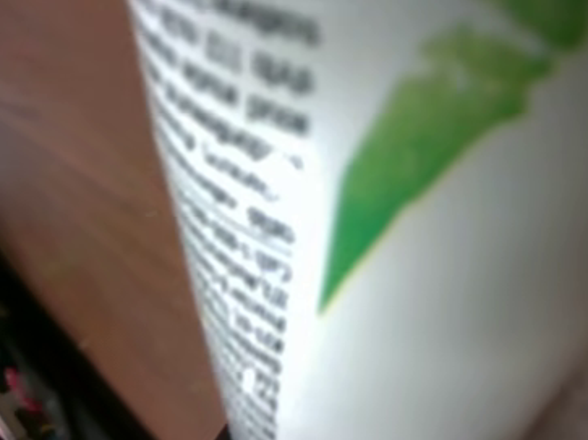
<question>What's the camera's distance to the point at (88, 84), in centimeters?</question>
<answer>It's about 18.7 centimeters away.</answer>
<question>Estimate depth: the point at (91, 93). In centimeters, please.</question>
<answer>Roughly 18.8 centimeters.</answer>
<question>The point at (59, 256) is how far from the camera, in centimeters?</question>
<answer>Its depth is about 31.3 centimeters.</answer>
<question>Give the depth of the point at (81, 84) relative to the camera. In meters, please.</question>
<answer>Close to 0.191 meters.</answer>
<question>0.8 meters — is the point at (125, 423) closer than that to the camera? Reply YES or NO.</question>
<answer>YES</answer>
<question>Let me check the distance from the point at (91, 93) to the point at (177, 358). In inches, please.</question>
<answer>That's roughly 4.8 inches.</answer>
